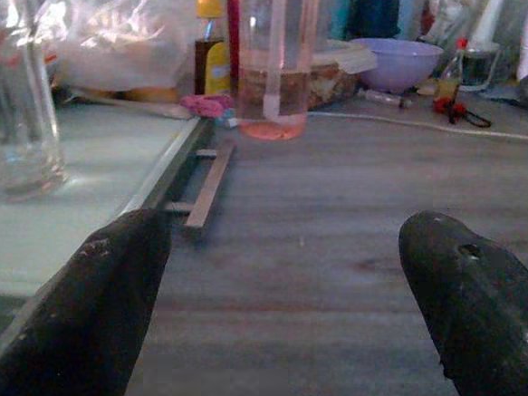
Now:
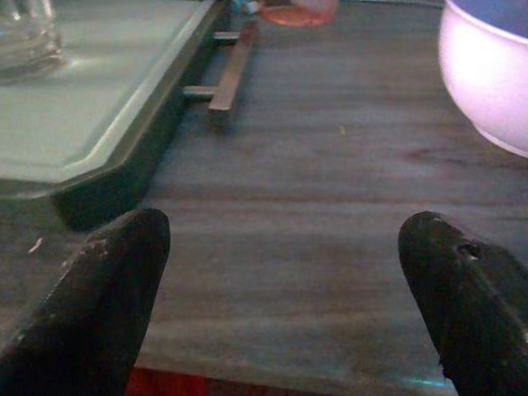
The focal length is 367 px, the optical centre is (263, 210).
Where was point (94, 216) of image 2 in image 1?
hidden
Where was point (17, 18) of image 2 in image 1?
[29, 147]
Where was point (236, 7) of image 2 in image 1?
[219, 122]
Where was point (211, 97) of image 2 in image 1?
[189, 211]
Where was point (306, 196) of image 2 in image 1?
[266, 305]
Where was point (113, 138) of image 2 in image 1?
hidden
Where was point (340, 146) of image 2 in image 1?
[298, 256]
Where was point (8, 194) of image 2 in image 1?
[7, 309]
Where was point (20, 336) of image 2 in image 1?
on the gripper
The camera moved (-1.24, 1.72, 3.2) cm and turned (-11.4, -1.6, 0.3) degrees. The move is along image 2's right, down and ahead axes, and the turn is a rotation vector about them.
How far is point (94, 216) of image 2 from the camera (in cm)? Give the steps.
Match in image 1: hidden, so can't triangulate
Depth by eye ≈ 14.4 cm
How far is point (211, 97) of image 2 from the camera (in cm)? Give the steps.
Match in image 1: (189, 211)
Lens distortion: small
With the camera's turn undone = (189, 211) rotated by (11.4, 1.6, -0.3) degrees = (198, 138)
Parallax in y = 138 - 97 = 41 px
Pixels from centre = 138 - 210 = -72 px
Depth = (focal length · move down - pixels from centre · move ahead) / parallax = (367 · 1.72 - (-72) · 3.2) / 41 = (631.24 - (-230.4)) / 41 = 861.64 / 41 = 21.0 cm
